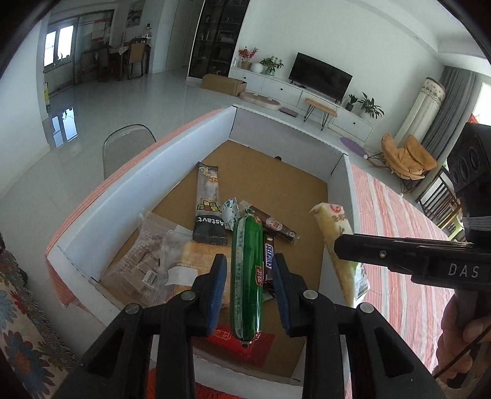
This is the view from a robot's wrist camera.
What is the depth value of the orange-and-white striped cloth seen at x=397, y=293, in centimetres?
About 26.8 cm from the camera.
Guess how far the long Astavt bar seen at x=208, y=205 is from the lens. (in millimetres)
About 262 mm.
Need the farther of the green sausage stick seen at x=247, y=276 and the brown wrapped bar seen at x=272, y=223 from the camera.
The brown wrapped bar is more distant.
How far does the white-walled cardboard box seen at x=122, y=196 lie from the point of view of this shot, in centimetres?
Somewhere near 18.9 cm.
